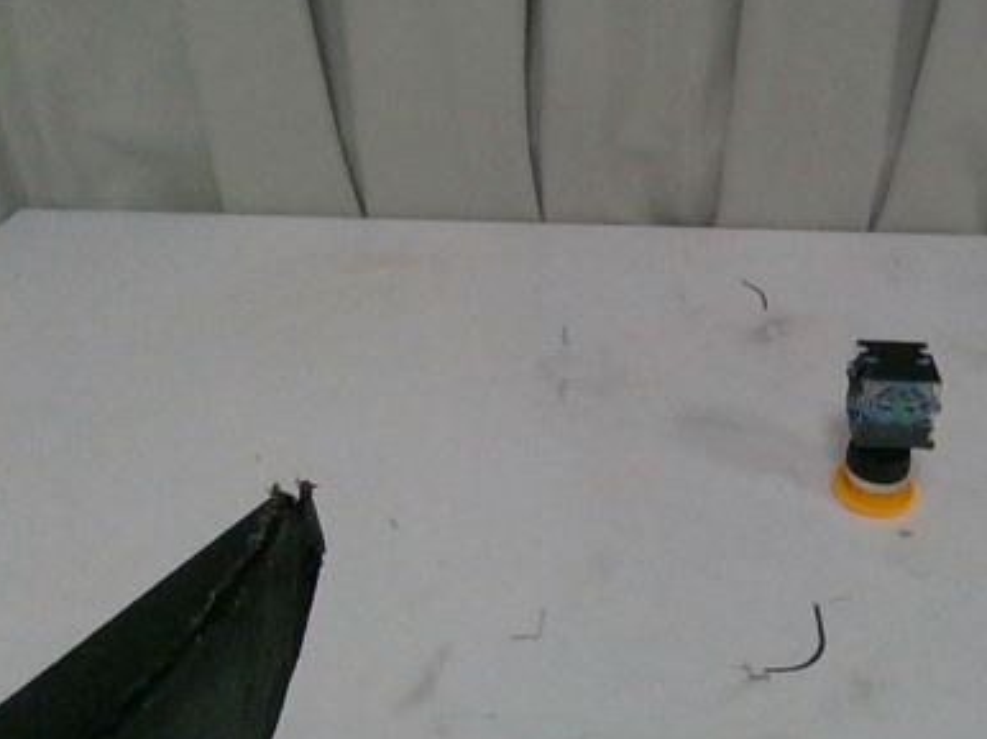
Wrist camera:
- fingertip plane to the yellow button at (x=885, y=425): 27.6 cm.
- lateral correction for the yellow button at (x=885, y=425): Right.
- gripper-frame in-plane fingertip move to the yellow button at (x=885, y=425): Right 10.5 cm, down 20.4 cm.
